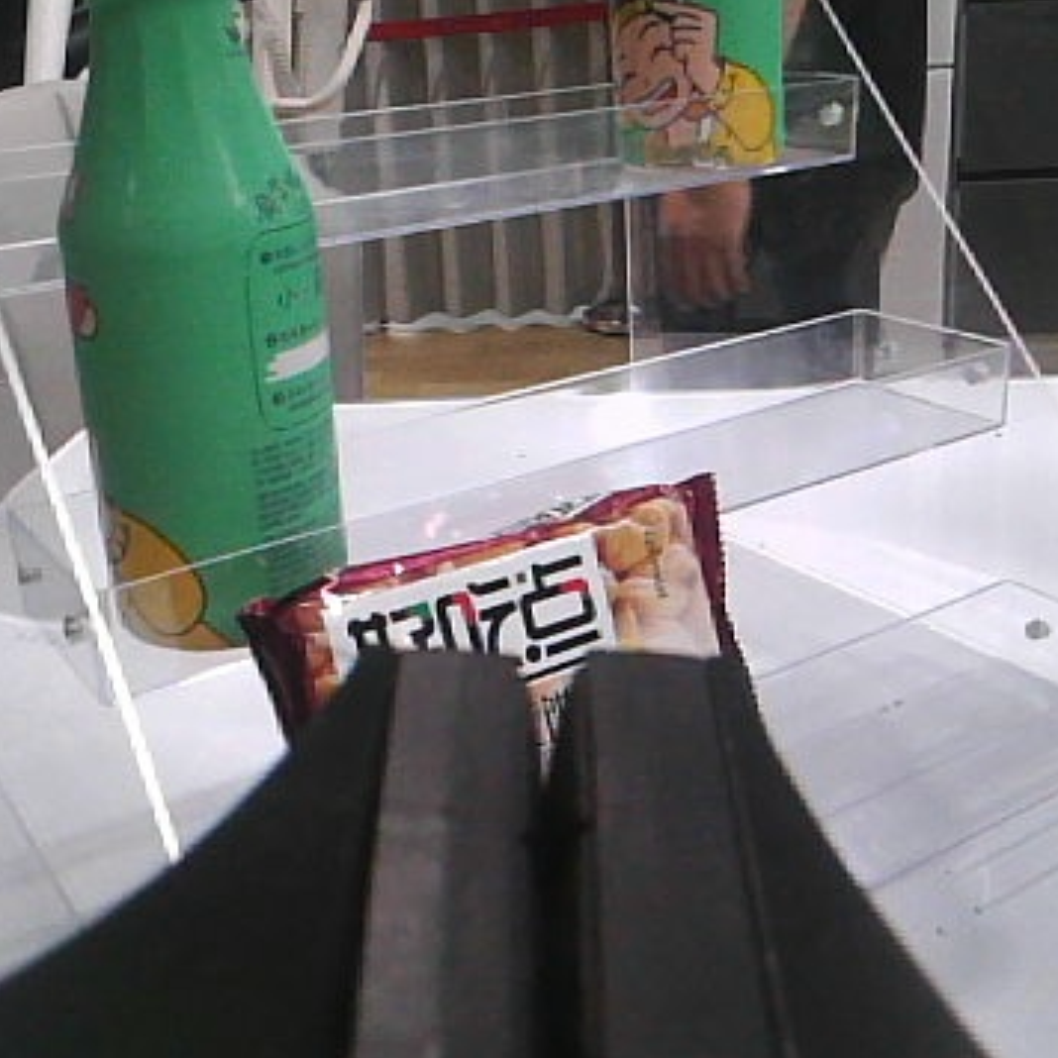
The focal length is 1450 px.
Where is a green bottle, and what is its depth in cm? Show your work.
Pixel: (188, 239)
Edges: (65, 251), (309, 219)
Apparent span = sqrt((309 - 65)^2 + (251 - 219)^2) = 246 px
True span: about 6.1 cm
Distance from the camera = focal length * true span / apparent span = 1450 * 6.1 / 246 = 36.0 cm
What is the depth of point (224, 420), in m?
0.372
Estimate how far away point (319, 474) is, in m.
0.394
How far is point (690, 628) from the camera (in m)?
0.411
